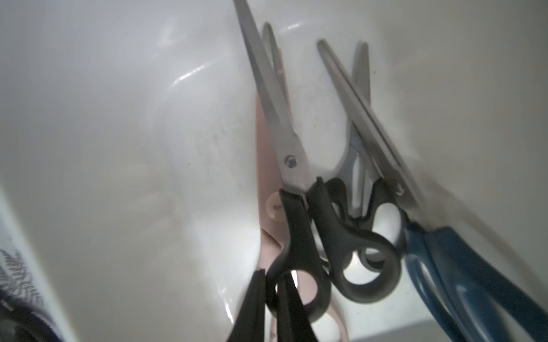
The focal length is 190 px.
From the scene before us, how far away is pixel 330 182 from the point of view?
0.361 feet

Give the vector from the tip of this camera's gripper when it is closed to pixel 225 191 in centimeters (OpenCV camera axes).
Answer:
(-2.9, -3.8, 2.6)

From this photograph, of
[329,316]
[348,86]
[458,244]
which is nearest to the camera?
[458,244]

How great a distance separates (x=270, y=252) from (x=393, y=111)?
102mm

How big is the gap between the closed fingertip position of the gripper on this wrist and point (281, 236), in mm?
21

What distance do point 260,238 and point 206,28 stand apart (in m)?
0.117

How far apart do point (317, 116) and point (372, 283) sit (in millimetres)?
84

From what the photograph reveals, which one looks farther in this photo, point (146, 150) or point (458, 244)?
point (146, 150)

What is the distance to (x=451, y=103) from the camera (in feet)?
0.338

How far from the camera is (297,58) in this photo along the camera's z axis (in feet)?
0.346

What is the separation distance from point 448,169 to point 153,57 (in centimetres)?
17.8

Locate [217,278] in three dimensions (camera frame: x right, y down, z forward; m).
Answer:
(-0.037, 0.070, 0.133)

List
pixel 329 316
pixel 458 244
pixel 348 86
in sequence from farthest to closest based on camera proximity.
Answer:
pixel 329 316, pixel 348 86, pixel 458 244

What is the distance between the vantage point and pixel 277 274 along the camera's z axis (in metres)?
0.087

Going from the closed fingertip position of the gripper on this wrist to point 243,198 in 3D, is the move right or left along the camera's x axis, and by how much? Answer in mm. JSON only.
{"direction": "left", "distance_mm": 18}

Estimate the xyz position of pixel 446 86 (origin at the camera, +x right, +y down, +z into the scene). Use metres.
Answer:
(0.093, -0.042, 0.102)

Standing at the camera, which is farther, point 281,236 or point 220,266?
point 220,266

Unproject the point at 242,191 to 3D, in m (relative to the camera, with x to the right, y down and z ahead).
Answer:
(-0.018, 0.012, 0.120)

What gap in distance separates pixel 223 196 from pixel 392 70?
117mm

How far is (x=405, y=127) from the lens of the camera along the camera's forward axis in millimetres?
107

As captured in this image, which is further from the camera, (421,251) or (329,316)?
(329,316)

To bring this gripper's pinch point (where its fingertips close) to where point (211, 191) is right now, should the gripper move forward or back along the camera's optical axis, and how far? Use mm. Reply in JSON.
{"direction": "forward", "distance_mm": 27}

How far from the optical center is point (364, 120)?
0.104 meters

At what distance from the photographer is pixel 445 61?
100 millimetres

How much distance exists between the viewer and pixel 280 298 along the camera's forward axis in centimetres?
7.4

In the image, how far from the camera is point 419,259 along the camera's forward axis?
0.096m

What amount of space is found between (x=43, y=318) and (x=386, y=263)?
0.250 metres
